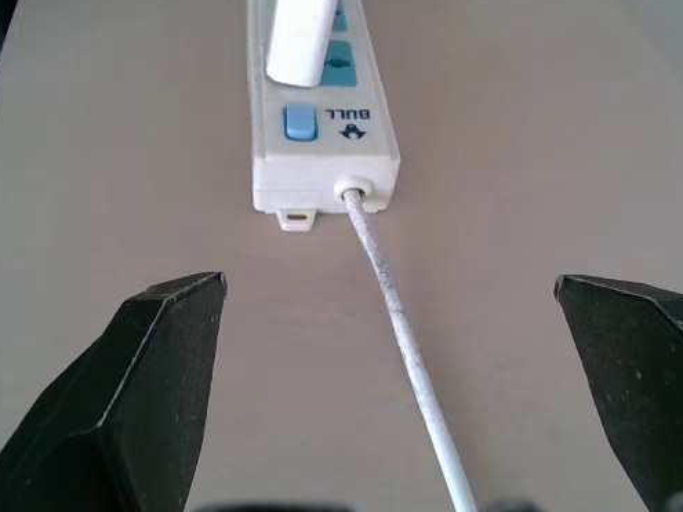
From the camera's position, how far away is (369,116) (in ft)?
0.747

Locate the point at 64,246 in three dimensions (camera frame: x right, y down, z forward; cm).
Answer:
(-11.3, -0.4, 22.3)

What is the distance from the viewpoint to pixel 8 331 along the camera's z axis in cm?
20.0

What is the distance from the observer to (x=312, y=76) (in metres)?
0.226

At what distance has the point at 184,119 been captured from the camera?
0.274 metres

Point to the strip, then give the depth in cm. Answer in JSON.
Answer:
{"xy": [318, 141], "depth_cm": 21.4}

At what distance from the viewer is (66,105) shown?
0.876 ft

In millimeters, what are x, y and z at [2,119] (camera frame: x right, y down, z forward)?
(-161, -65, 255)

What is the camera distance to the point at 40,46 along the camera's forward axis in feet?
0.949

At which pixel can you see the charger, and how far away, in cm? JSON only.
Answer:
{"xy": [301, 28], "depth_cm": 21.0}

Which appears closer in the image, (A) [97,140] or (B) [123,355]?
(B) [123,355]

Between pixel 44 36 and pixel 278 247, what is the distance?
0.187 metres

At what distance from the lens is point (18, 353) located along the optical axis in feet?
0.645

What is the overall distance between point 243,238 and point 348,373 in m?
0.076

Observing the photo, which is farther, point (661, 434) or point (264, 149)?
point (264, 149)

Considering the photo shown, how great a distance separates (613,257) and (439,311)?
0.333ft

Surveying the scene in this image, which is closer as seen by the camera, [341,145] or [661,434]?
[661,434]

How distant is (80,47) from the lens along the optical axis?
0.293 meters

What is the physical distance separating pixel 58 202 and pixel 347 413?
5.96 inches
